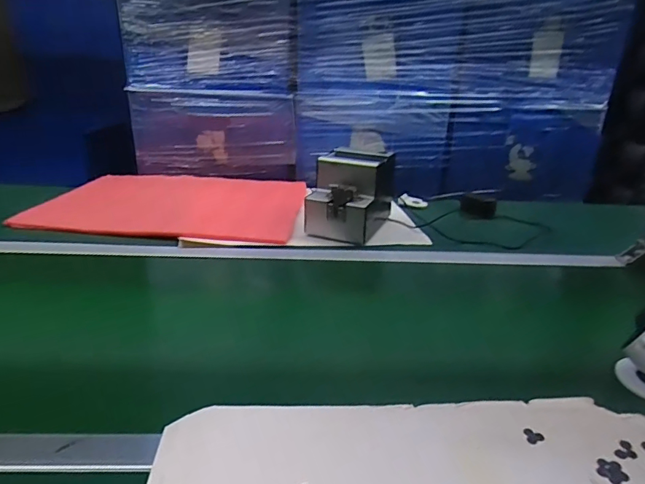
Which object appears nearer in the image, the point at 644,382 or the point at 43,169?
the point at 644,382

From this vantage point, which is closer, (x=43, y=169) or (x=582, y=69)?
(x=582, y=69)

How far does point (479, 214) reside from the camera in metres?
1.101

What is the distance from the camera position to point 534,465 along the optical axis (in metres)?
0.437

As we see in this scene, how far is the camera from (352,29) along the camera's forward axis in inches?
45.58

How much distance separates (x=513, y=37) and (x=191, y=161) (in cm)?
89.2

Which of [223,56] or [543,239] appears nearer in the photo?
[543,239]

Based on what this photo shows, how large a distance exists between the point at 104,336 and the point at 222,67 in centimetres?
71.5

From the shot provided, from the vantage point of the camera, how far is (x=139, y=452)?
432 millimetres

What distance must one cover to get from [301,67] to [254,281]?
1.879 feet

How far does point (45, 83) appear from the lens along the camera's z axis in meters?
2.438

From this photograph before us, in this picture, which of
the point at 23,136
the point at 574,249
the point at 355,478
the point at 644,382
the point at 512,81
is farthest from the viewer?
the point at 23,136

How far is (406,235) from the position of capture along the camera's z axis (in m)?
0.964

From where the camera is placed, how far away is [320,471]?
416 millimetres

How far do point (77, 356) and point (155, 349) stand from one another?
7.00 inches

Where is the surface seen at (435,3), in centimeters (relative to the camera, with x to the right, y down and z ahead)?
(27.2, -57.5, 114.2)

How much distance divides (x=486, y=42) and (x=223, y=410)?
112.3 centimetres

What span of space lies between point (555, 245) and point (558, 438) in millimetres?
638

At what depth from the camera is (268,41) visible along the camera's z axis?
1145 millimetres

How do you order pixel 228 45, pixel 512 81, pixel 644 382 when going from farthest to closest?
pixel 512 81 > pixel 228 45 > pixel 644 382

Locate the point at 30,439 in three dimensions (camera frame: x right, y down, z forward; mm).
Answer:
(-265, 179, 431)

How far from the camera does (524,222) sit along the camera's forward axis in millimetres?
1078

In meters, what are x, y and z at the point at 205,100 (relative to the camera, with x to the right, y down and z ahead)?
(-0.290, -0.351, 1.175)
